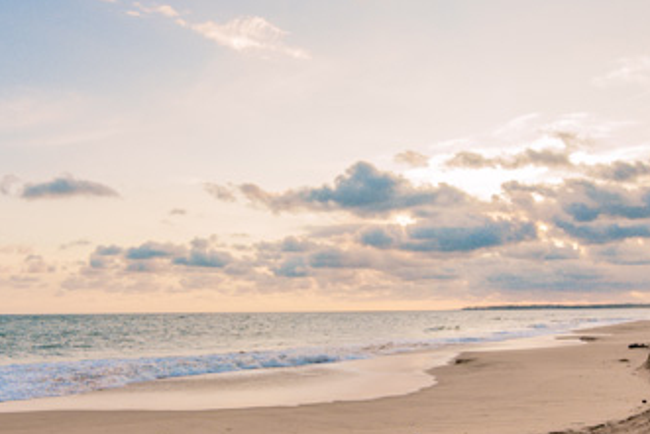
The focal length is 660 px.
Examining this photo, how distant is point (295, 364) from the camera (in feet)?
114

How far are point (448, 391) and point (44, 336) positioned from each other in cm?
5514

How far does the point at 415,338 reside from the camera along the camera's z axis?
58.7 meters

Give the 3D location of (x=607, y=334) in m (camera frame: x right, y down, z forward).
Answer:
(23.28, 10.22, 56.19)

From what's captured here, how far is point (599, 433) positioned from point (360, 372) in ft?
57.5

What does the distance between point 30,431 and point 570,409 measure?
14134mm

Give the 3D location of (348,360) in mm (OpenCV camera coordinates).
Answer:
(1197, 8357, 37136)

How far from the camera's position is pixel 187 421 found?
17214mm

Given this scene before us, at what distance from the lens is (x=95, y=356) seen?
134 feet

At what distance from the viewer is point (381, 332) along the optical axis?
7277cm

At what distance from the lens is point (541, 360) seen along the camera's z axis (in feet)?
109

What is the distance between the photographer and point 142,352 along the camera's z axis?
1738 inches

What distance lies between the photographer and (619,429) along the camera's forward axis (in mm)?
13814

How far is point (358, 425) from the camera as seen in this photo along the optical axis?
16.3 metres

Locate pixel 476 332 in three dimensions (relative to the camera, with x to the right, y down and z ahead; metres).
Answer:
(15.08, 12.23, 67.67)
